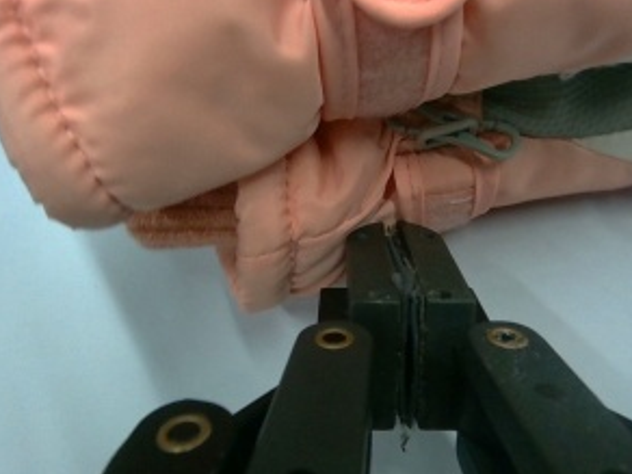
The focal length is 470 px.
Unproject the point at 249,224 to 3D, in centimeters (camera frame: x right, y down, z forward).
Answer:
(-1.4, -0.3, 10.5)

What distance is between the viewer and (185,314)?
13.9 cm

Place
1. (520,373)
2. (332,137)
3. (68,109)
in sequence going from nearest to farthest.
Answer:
1. (520,373)
2. (68,109)
3. (332,137)

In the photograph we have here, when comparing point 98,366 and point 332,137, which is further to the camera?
point 98,366

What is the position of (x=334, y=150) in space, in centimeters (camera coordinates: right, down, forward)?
(0.4, -2.0, 11.0)

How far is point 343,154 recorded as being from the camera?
0.359 ft

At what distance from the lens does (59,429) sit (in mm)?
132

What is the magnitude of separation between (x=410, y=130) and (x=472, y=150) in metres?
0.018

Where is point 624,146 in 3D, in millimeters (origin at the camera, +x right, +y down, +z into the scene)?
(82, -24, 118)

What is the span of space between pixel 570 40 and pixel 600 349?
0.244ft

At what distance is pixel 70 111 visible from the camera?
8.7cm

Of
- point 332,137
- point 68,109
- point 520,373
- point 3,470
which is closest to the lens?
point 520,373

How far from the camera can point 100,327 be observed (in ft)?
0.472

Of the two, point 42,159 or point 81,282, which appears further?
point 81,282

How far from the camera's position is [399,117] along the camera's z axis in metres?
0.114

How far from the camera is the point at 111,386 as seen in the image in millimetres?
135

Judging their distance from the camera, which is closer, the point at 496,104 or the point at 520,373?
the point at 520,373

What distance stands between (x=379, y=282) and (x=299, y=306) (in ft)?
0.189

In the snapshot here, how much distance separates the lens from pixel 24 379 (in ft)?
0.464

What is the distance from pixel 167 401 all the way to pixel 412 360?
3.10 inches

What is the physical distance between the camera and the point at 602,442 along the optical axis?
1.93 inches

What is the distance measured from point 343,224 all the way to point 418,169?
0.082 feet

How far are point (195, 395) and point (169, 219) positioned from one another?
50 mm
